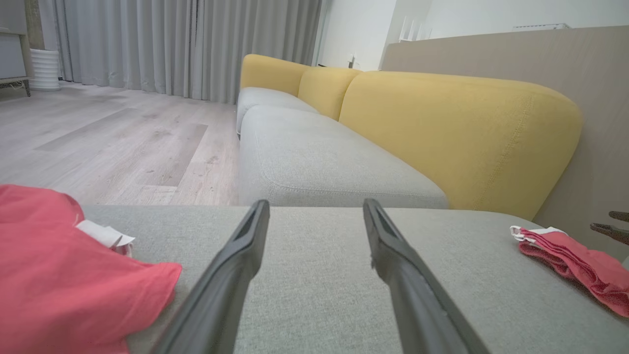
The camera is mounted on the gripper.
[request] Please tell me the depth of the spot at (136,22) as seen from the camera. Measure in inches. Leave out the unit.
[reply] 102
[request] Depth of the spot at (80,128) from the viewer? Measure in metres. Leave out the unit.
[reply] 1.43
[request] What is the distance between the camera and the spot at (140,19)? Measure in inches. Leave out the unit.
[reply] 101
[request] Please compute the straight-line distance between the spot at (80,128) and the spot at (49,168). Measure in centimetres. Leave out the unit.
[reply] 65
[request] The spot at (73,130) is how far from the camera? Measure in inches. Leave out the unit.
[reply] 54
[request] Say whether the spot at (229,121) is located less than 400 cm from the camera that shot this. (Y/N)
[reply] Y
